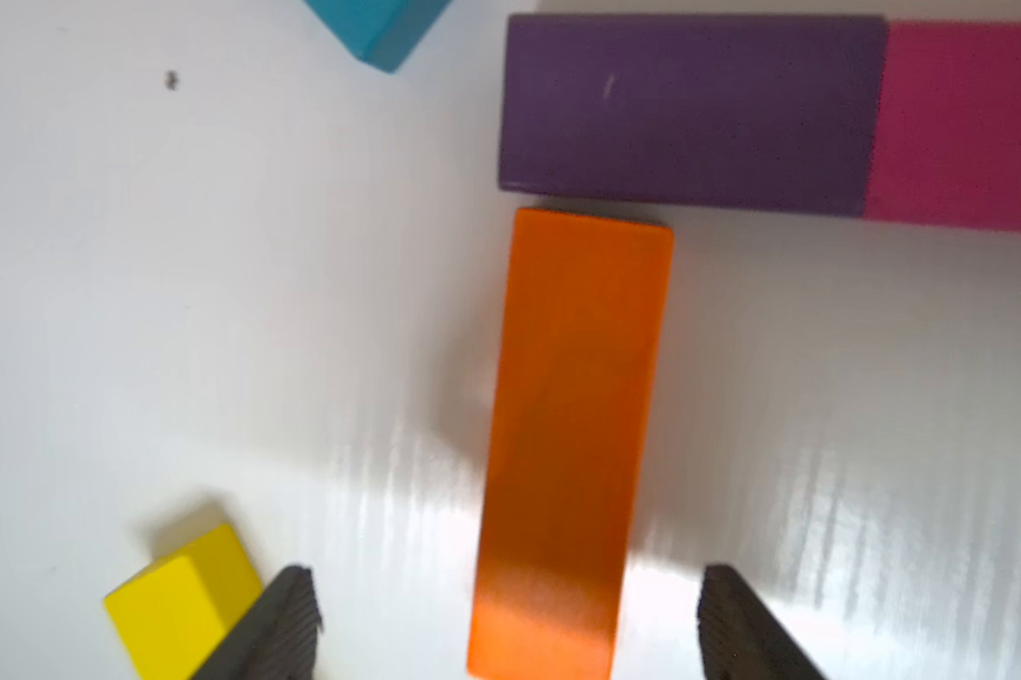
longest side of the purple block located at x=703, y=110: 57 millimetres.
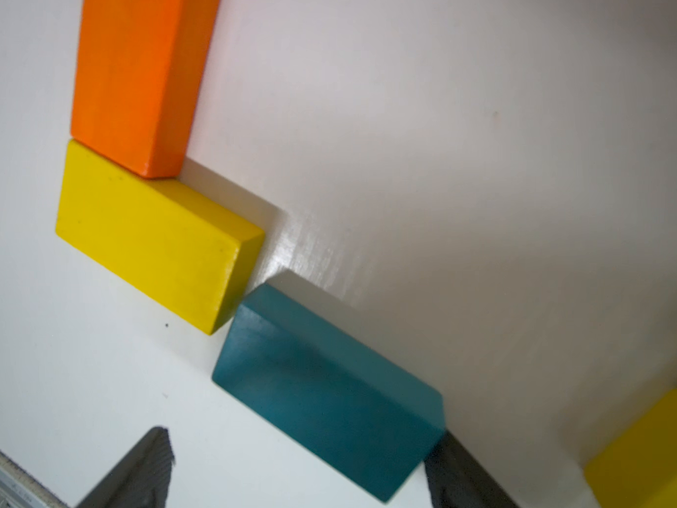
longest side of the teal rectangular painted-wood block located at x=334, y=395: 57 millimetres.
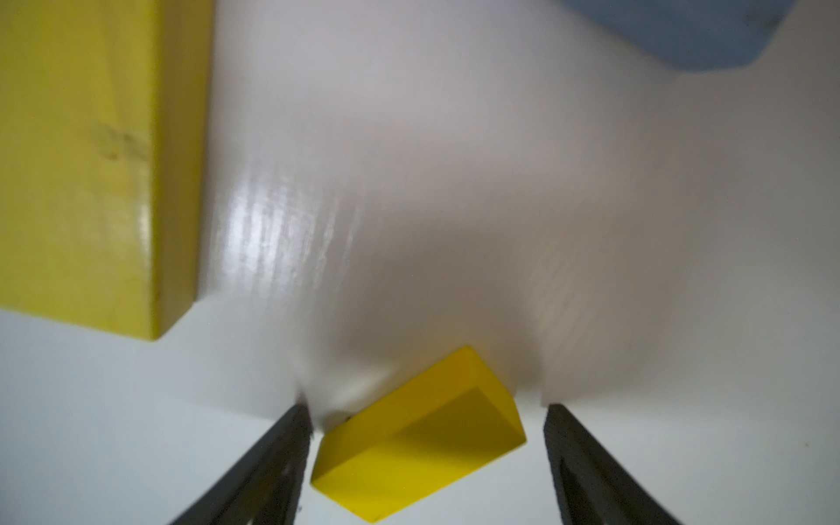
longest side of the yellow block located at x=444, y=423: 63 millimetres.
